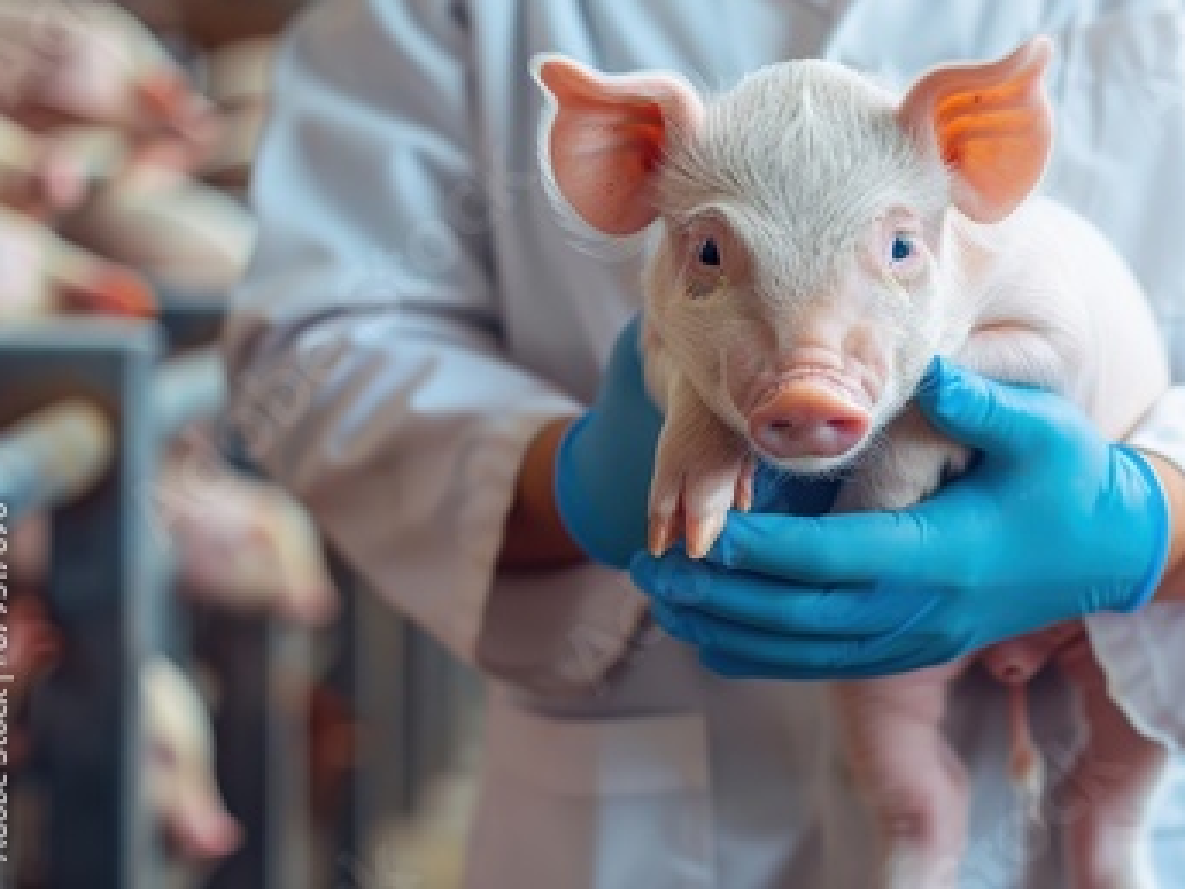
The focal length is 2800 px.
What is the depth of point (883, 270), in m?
0.941
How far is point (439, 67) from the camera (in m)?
1.324
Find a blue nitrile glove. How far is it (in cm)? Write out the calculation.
Position in the image: (928, 556)
Opposite edges: (673, 632), (1155, 480)
Size in the image = sqrt((1155 - 673)**2 + (632 - 480)**2) = 505 px
Actual size ~ 19.0 cm
Distance = focal length * actual size / size in the image = 2800 * 19.0 / 505 = 105.3 cm
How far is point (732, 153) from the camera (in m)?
0.956
